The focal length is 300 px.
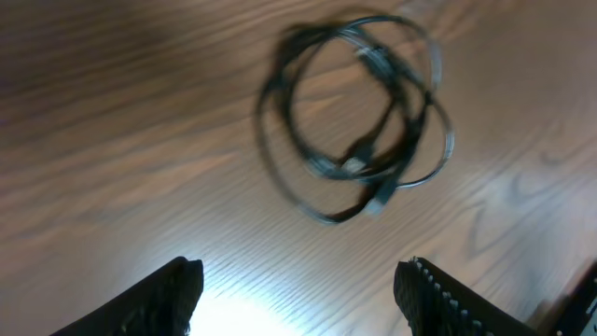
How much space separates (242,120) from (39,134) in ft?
0.397

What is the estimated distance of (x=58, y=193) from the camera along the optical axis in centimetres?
17.9

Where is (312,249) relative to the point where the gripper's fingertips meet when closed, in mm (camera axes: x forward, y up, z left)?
(153, -33, -11)

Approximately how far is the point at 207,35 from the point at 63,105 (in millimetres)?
101

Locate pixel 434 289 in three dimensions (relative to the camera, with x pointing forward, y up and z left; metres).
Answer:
(0.080, -0.032, -0.035)

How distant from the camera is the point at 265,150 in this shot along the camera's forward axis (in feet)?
0.762

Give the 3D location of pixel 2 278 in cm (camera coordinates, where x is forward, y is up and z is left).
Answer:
(16.8, -6.1, 16.6)

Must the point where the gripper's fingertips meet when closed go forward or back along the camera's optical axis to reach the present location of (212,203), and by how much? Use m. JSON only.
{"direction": "forward", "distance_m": 0.120}

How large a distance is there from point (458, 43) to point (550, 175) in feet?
0.737

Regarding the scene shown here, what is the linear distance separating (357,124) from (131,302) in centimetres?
22.9

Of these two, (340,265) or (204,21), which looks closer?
(204,21)

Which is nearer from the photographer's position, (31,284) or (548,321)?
(31,284)

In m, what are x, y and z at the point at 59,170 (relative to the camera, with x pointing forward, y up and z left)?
(0.179, -0.001, 0.144)

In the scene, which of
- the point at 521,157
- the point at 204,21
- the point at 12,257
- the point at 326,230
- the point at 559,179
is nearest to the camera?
the point at 12,257

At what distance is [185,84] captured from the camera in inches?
8.22

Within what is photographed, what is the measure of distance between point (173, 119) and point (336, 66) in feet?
0.457

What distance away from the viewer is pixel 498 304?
0.347 m

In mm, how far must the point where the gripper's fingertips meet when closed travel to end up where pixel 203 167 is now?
140

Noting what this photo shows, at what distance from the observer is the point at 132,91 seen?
0.641ft

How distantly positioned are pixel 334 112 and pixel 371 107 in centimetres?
4.0

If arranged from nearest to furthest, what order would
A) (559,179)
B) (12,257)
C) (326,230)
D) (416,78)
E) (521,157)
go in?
(12,257) < (326,230) < (416,78) < (521,157) < (559,179)

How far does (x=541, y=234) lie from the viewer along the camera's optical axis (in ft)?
1.257

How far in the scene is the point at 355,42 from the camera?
26.7cm

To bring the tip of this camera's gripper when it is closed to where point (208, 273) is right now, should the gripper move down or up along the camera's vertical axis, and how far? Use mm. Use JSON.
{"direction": "down", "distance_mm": 40}

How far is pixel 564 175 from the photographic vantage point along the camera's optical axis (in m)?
0.407

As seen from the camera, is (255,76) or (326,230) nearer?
(255,76)

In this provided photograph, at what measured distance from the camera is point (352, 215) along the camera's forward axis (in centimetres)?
26.2
